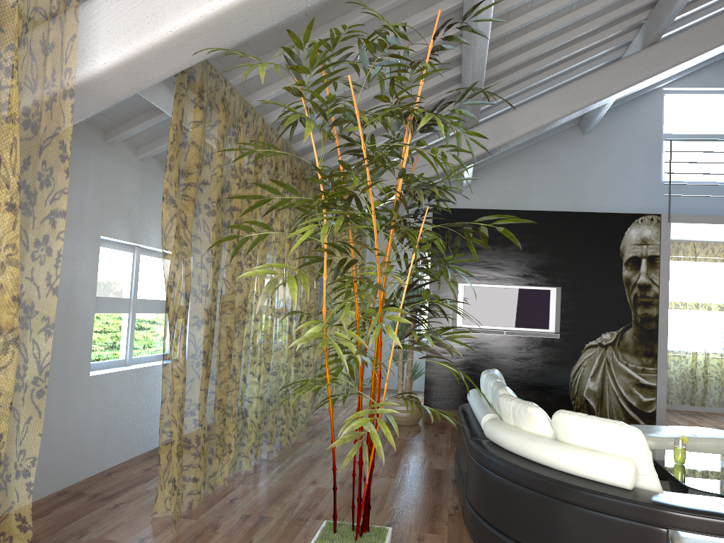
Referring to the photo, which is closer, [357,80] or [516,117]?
[357,80]

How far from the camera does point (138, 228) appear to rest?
4659 mm

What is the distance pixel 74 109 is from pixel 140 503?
229 cm

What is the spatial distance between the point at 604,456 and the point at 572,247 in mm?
5625

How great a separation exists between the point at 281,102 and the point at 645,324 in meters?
5.43

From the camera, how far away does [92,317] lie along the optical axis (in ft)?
13.5

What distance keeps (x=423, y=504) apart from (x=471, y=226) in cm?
228

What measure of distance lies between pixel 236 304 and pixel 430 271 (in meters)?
7.49

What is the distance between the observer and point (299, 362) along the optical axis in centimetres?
1169

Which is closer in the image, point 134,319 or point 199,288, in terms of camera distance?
point 134,319

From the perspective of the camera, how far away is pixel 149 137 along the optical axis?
177 inches

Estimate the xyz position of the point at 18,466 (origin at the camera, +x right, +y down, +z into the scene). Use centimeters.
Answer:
(-337, 192, 616)

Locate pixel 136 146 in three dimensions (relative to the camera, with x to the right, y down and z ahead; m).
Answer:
(-1.64, -0.90, 4.54)

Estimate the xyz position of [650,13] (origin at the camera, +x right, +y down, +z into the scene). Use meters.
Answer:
(2.86, -2.56, 6.22)

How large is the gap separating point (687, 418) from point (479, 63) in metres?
6.05

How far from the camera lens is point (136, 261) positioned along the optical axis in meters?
4.90

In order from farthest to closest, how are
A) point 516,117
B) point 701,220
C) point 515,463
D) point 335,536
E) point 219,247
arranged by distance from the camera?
point 219,247 → point 701,220 → point 516,117 → point 515,463 → point 335,536

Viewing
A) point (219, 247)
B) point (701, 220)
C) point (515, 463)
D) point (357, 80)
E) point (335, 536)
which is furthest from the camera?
point (219, 247)

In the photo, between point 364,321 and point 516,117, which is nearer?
point 364,321

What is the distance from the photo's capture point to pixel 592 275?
25.9 feet

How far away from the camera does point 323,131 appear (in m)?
2.32

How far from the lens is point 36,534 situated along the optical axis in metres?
3.13

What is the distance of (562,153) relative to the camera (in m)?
9.69
